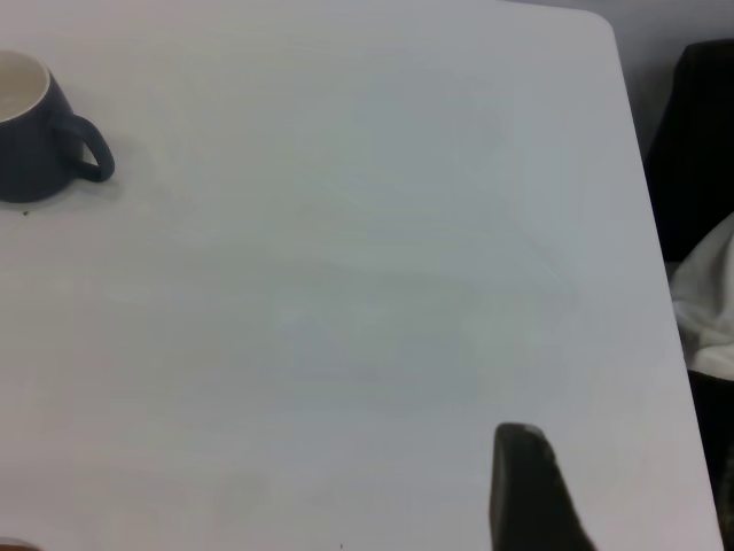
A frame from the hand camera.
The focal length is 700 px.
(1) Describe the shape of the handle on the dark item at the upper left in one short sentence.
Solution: The handle is a curved loop.
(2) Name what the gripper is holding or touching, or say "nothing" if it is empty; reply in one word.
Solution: Nothing
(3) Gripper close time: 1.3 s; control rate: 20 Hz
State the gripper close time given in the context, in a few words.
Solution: 1.3 s
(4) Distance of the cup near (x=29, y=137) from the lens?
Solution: about 50.9 cm
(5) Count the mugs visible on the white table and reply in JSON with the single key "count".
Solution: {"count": 1}
